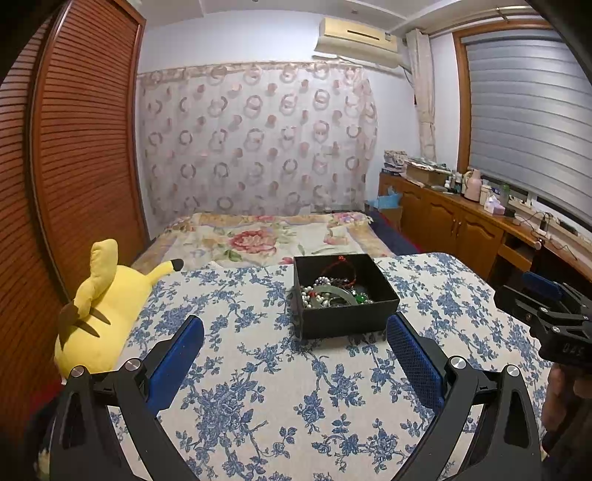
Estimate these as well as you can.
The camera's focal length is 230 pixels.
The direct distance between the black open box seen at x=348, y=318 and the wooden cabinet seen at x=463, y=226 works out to 57.8in.
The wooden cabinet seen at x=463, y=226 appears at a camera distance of 48.8in.
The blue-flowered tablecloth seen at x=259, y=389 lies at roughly 8.6in from the camera.
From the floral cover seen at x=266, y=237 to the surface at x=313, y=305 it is 39.1in.
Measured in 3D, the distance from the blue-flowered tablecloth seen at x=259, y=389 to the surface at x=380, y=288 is 8.7in.
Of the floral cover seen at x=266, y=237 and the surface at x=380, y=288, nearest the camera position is the surface at x=380, y=288.
